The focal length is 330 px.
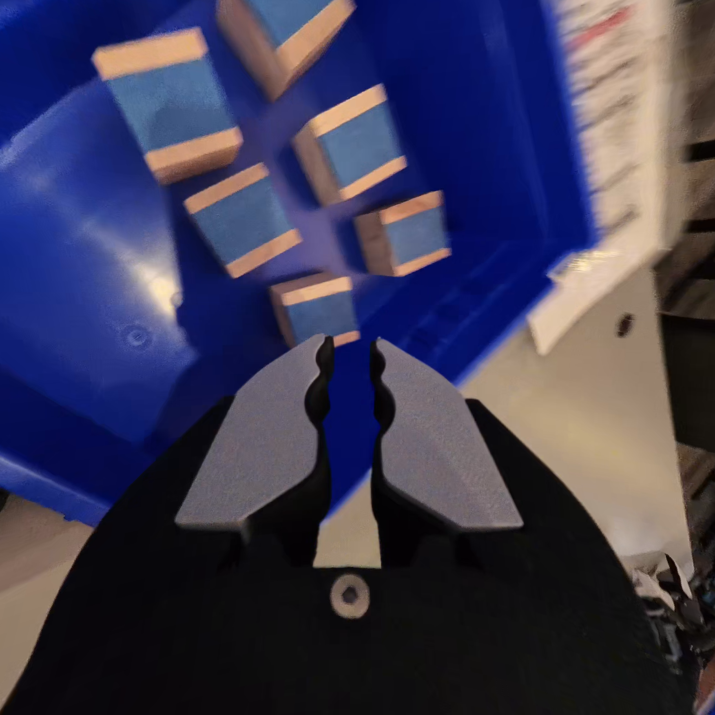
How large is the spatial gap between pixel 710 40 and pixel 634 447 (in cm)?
182.0

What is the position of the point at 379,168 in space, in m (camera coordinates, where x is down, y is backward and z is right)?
(-0.100, -0.179, 0.012)

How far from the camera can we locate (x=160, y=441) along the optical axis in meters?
0.210

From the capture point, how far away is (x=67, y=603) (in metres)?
0.049

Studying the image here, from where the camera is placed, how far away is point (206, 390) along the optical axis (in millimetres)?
213

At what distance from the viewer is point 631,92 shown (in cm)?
29.0

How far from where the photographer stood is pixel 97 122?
0.509 ft

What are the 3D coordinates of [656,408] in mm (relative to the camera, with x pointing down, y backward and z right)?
(89, -573, 517)

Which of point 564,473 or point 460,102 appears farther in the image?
point 564,473

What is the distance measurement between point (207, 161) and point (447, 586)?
0.188 meters

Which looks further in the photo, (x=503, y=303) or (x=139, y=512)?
(x=503, y=303)

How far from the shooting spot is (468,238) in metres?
0.239

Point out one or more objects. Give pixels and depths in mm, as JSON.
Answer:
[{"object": "blue bin", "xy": [45, 315], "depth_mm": 167}, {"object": "cubes", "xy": [317, 311], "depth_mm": 187}]

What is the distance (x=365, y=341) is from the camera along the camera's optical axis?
0.747ft

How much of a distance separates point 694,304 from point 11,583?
2.788m

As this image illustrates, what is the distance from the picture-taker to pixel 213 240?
15.4 centimetres

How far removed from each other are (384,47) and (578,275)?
0.270m

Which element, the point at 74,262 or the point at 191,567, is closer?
the point at 191,567
